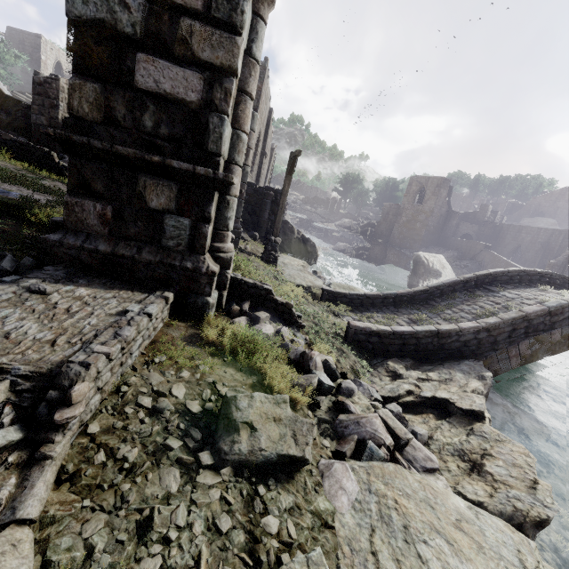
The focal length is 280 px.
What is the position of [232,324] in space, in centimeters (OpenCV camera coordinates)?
(-108, 84, 593)

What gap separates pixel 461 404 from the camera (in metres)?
6.35

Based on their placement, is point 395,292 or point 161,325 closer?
point 161,325

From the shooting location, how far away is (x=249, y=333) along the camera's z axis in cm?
574

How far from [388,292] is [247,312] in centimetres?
808

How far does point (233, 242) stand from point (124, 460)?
949 cm

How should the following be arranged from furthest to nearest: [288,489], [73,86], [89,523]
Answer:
[73,86], [288,489], [89,523]

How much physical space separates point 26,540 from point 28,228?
6689 millimetres

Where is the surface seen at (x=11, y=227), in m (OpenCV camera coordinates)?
(-5.94, -1.25, 6.18)

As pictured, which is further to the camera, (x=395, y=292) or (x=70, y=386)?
(x=395, y=292)

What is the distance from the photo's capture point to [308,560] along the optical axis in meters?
2.29

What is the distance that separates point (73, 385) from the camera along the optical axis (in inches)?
105

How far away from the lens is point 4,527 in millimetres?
2008

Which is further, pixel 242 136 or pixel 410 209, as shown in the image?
pixel 410 209

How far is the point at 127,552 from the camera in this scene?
2.13 m

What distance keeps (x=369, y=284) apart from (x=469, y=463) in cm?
2031

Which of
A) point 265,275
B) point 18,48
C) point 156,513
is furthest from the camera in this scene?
point 18,48

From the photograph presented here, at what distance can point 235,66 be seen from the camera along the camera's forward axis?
15.4 feet

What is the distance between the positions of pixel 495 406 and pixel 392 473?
6540mm

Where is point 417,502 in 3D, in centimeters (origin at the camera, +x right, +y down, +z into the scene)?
(166, 272, 355)

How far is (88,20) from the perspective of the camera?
4297 millimetres

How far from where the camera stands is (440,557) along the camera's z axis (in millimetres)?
2967

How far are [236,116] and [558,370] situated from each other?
66.6 feet
